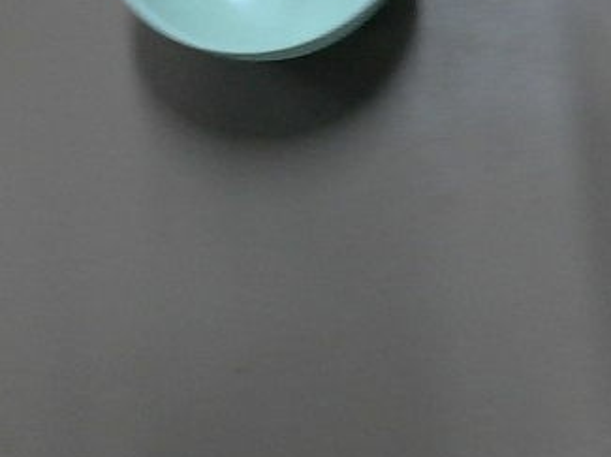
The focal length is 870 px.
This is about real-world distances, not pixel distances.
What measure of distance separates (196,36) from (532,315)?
188 mm

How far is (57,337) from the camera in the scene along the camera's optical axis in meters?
0.41

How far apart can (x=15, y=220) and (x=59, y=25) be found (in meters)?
0.10

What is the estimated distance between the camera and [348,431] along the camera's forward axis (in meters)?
0.38

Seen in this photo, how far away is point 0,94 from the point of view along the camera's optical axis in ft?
1.40

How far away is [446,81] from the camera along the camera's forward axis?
0.39m

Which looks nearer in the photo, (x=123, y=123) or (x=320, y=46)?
(x=320, y=46)

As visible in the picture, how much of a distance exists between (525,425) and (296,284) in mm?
116

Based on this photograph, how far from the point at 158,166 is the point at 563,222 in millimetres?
184

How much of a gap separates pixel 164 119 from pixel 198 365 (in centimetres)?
11.4

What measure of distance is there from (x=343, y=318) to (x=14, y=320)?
152 mm

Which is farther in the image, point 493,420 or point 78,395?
point 78,395

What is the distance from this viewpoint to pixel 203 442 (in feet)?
1.27

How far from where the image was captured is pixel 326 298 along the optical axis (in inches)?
15.14

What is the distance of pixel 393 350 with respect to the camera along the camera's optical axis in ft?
1.23

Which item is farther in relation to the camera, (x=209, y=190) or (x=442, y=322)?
(x=209, y=190)

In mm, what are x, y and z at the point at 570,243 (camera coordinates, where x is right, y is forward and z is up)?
(114, 367, -6)

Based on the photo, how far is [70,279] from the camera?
408mm

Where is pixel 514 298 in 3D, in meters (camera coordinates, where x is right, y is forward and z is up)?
(0.090, 0.369, -0.030)

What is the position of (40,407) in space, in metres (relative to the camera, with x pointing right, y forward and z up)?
(-0.119, 0.403, -0.081)

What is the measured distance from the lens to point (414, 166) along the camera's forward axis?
384mm
